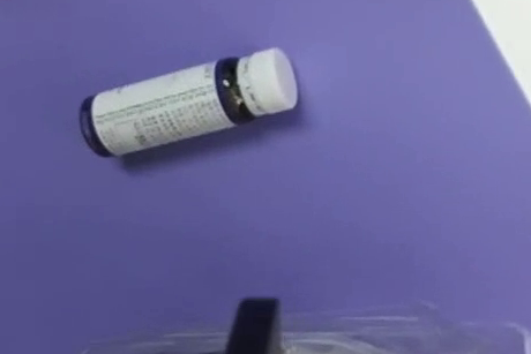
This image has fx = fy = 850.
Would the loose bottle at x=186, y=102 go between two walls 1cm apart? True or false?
false
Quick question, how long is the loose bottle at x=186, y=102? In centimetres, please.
8.1cm
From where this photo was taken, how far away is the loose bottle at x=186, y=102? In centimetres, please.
29.7cm
